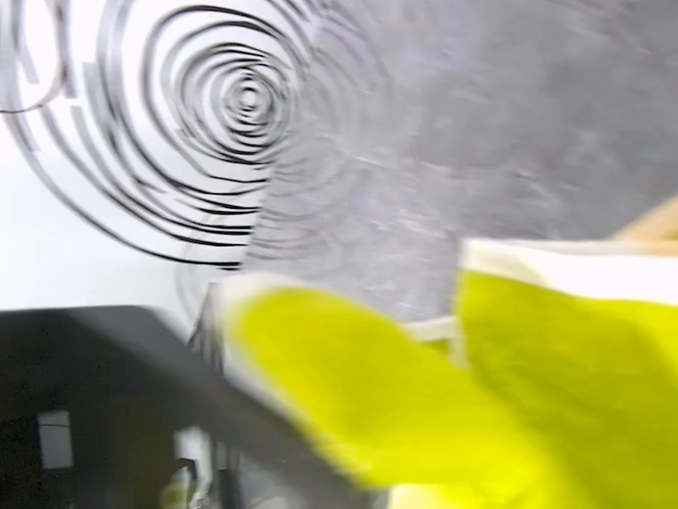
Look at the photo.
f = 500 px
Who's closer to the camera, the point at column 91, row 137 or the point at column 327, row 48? the point at column 327, row 48
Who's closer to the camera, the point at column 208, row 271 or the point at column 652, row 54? the point at column 652, row 54
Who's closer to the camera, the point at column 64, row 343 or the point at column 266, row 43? the point at column 64, row 343
